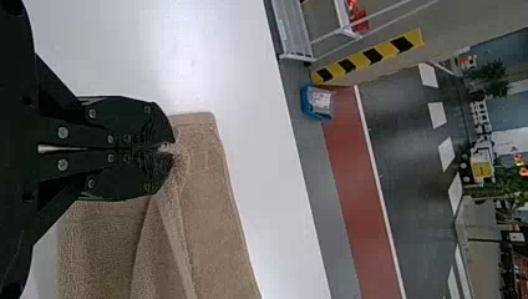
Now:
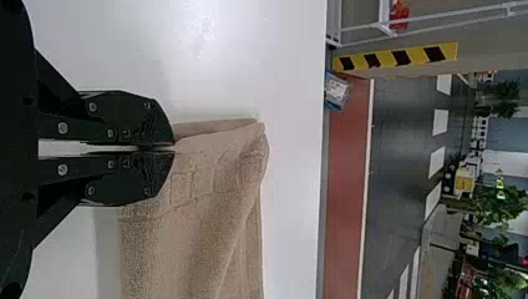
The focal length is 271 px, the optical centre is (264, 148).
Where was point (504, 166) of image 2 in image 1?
[518, 143]
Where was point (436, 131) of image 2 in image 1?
[436, 124]
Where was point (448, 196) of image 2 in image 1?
[471, 185]
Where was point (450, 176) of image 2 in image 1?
[465, 165]
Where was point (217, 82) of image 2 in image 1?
[158, 54]
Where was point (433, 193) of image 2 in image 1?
[454, 186]
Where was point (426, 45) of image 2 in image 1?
[391, 38]
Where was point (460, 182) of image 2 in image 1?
[477, 169]
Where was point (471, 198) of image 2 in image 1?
[494, 182]
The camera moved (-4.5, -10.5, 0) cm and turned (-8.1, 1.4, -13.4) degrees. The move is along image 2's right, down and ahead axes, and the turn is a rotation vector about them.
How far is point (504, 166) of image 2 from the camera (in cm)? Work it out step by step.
In image 1: (518, 143)
Lens distortion: small
Without the rotation = (518, 143) rotated by (8.1, -1.4, 13.4) degrees = (504, 162)
Shift in y = 162 - 166 = -4 px, too small to triangulate
Depth ~ 1165.4 cm
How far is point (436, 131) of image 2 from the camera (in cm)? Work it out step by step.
In image 1: (436, 124)
Lens distortion: small
Without the rotation = (436, 124) rotated by (8.1, -1.4, 13.4) degrees = (434, 126)
Shift in y = 126 - 131 = -5 px, too small to triangulate
Depth ~ 590.6 cm
